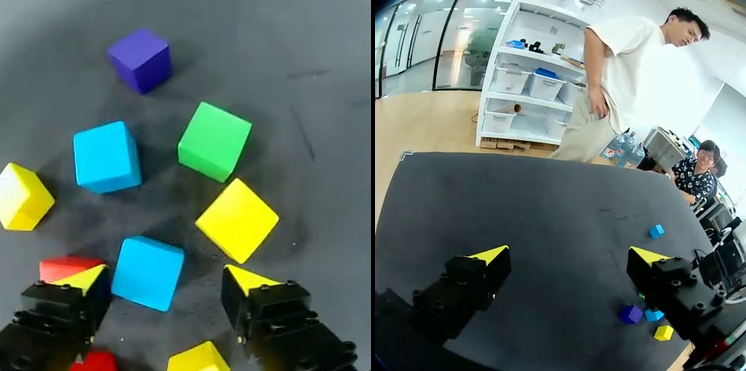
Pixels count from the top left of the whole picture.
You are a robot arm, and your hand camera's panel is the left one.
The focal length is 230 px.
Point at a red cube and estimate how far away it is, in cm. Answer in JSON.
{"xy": [64, 265], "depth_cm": 10.3}
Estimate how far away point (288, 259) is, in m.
0.124
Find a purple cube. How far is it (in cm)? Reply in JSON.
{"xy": [140, 58], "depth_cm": 12.5}
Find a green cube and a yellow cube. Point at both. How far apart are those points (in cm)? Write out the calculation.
Green cube: at (216, 141), depth: about 11.1 cm
Yellow cube: at (238, 219), depth: about 10.2 cm
Difference in the image plane: about 3.9 cm
Depth difference = 11.1 - 10.2 = 0.9 cm
Total distance = sqrt(difference in the image plane^2 + depth difference^2) = sqrt(3.9^2 + 0.9^2) = 4.0 cm
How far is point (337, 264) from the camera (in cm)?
12.0
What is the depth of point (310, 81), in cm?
14.6
